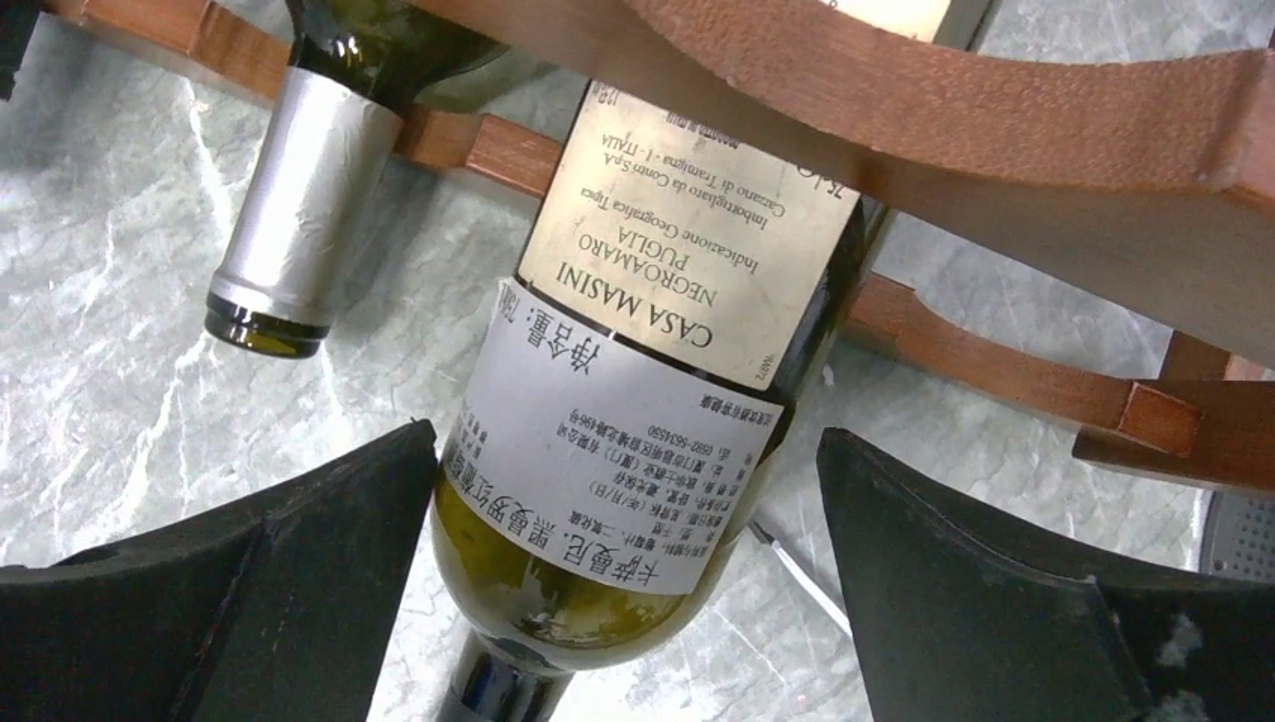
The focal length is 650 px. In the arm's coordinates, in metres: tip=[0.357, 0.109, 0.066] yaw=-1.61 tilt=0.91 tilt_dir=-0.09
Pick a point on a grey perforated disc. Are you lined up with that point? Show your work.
Grey perforated disc: at (1236, 548)
Where the gripper would land if it went straight down: (624, 439)
Gap right in the image ≈ 0.216 m
Gap up in the image ≈ -0.046 m
Image right, in the arm's axes = (cos(yaw), sin(yaw)) = (cos(-1.61), sin(-1.61)) = (-0.039, -0.999)
Image up, in the arm's axes = (-sin(yaw), cos(yaw)) = (0.999, -0.039)
Move = gap right × image right + gap up × image up = 0.216 × (-0.039, -0.999) + (-0.046) × (0.999, -0.039) = (-0.054, -0.214) m
Target = tip + move = (0.357, 0.109) + (-0.054, -0.214) = (0.303, -0.105) m
Distance to move = √((-0.054)² + (-0.214)²) = 0.221 m
Lined up (within 0.02 m)? 0.221 ≥ 0.02, so no
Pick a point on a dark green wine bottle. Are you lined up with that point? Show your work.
Dark green wine bottle: at (373, 48)
Where the gripper would land if it went straight down: (624, 439)
Gap right in the image ≈ -0.060 m
Gap up in the image ≈ 0.093 m
Image right, in the arm's axes = (cos(yaw), sin(yaw)) = (cos(-1.61), sin(-1.61)) = (-0.039, -0.999)
Image up, in the arm's axes = (-sin(yaw), cos(yaw)) = (0.999, -0.039)
Move = gap right × image right + gap up × image up = -0.060 × (-0.039, -0.999) + 0.093 × (0.999, -0.039) = (0.095, 0.056) m
Target = tip + move = (0.357, 0.109) + (0.095, 0.056) = (0.452, 0.165) m
Distance to move = √(0.095² + 0.056²) = 0.110 m
Lined up (within 0.02 m)? 0.110 ≥ 0.02, so no
